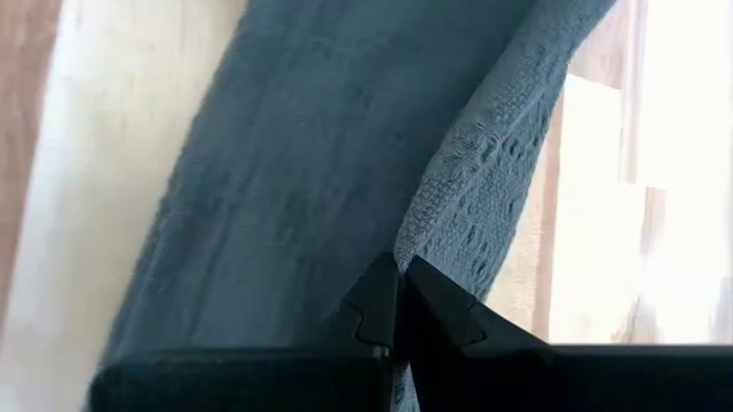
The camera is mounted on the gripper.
**Question:** Which of the two, the point at column 677, row 88 or the point at column 159, row 349, is further from the camera?
**Answer:** point at column 677, row 88

**Question:** what is distance between the point at column 175, row 127 and the point at column 187, row 348
I need it in metres. Digits only.
**Answer:** 0.077

**Question:** What depth does the camera see the point at column 117, row 134 at? I need it in metres. Digits only.
**Answer:** 0.125

**Question:** Calculate the distance from the point at column 117, row 134 to the point at column 677, row 88. I need it in metres. Digits only.
**Answer:** 0.305

**Question:** How far from the camera would you say the point at column 242, row 346 is? I need it in metres. Digits only.
**Answer:** 0.131

**Question:** what depth is the point at column 175, row 127 at
I need it in metres. Digits only.
**Answer:** 0.131

**Question:** Find the depth of the point at column 239, row 206. I need it in metres. Digits only.
**Answer:** 0.135

**Question:** Between the point at column 239, row 206 and the point at column 242, row 346, how far is it? I need it in metres. Digits only.
**Answer:** 0.050

